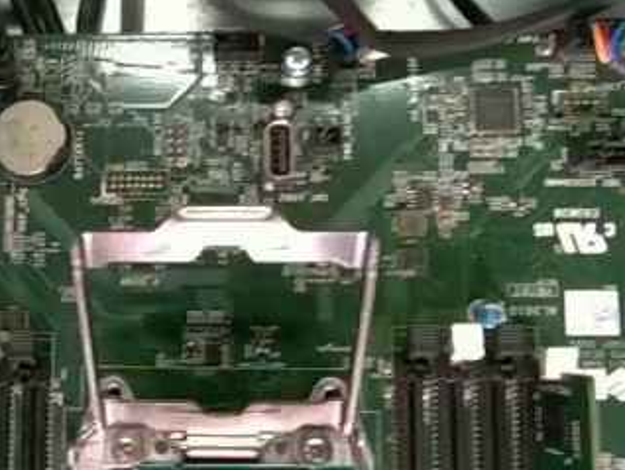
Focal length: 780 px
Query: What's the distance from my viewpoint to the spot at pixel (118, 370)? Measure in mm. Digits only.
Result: 195
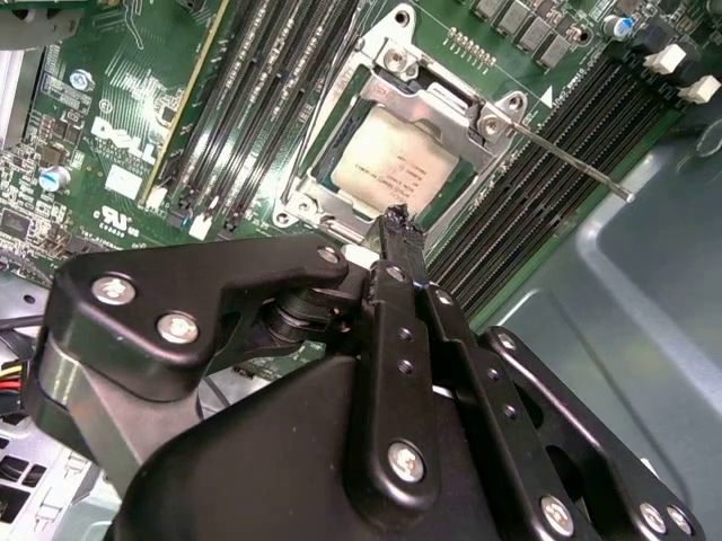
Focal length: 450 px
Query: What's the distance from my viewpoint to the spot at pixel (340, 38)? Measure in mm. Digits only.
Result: 164
